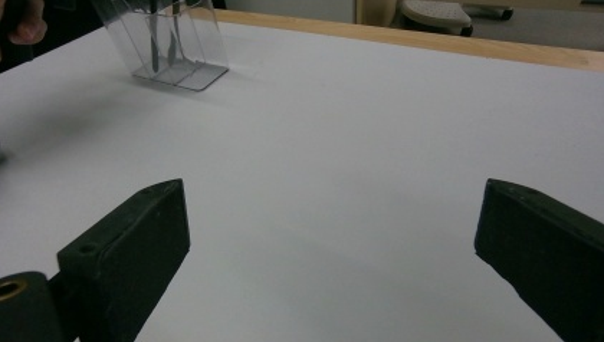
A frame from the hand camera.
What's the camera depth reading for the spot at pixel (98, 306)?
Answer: 6 centimeters.
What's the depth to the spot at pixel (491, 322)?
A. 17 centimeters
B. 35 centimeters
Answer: A
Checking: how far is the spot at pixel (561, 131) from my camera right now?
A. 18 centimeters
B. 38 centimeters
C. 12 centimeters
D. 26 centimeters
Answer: D
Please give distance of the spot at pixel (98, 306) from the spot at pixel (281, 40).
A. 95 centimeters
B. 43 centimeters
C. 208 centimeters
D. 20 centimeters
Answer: B
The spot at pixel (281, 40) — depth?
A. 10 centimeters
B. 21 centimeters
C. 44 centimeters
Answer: C
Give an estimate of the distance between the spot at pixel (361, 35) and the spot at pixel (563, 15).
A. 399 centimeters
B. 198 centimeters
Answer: B
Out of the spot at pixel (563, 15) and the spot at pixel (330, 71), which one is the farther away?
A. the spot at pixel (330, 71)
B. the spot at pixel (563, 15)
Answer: B
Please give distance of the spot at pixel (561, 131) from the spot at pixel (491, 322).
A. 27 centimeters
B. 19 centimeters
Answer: B
